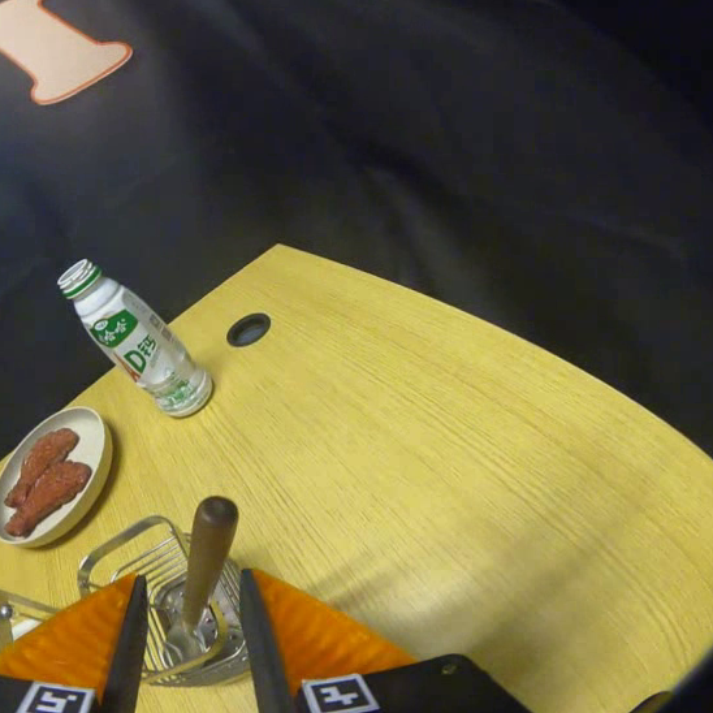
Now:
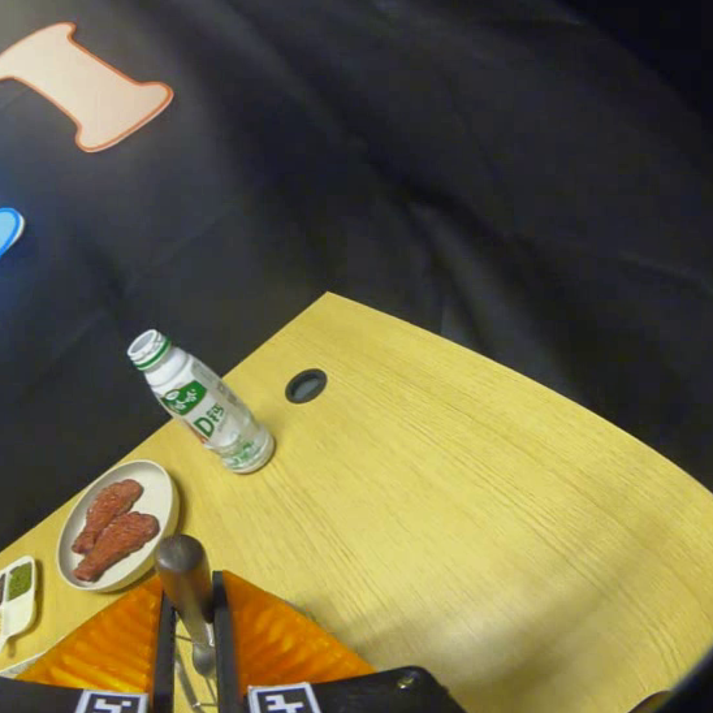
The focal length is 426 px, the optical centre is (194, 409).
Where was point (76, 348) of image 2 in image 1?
[15, 292]
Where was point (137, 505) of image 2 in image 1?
[71, 454]
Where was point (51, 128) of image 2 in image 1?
[8, 83]
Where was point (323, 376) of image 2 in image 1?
[267, 320]
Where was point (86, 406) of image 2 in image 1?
[22, 351]
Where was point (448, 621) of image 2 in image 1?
[403, 576]
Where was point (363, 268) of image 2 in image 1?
[316, 222]
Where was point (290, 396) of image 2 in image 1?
[232, 340]
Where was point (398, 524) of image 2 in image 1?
[341, 465]
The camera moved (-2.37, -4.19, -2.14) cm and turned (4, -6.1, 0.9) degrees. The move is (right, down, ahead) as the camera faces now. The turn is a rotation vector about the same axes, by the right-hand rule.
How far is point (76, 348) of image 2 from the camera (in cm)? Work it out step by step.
Match in image 1: (15, 292)
Lens distortion: too large to triangulate
Estimated depth ≈ 63.4 cm
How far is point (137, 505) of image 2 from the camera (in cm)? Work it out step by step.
Match in image 1: (71, 454)
Lens distortion: too large to triangulate
Estimated depth ≈ 56.7 cm
